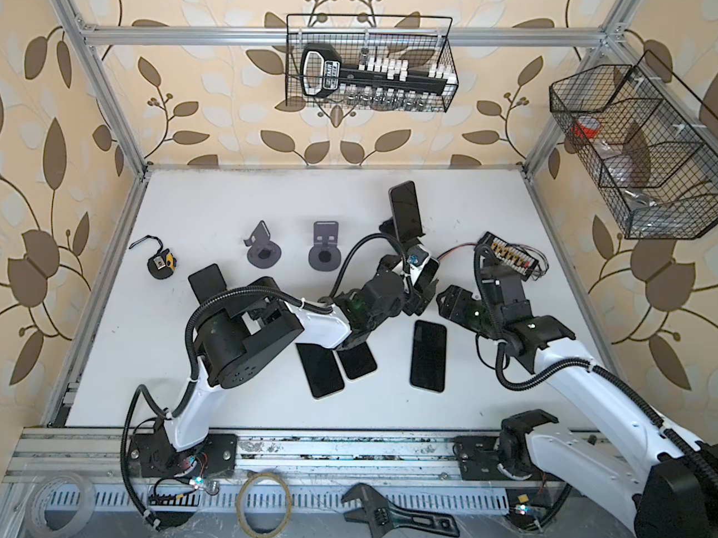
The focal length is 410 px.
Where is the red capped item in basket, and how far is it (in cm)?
(591, 127), 89.4 cm
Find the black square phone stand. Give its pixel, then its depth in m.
(208, 282), 0.881 m
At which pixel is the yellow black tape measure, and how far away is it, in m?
(166, 262), 0.988 m
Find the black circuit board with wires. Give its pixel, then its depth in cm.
(527, 258), 101.2 cm
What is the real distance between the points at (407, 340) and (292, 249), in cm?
35.1
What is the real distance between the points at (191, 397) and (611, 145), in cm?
92.5
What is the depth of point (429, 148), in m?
1.215
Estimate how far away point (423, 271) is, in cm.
78.8
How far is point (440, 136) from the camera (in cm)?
117.9
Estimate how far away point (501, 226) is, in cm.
109.6
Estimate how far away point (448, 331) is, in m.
0.903
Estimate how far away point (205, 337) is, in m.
0.540
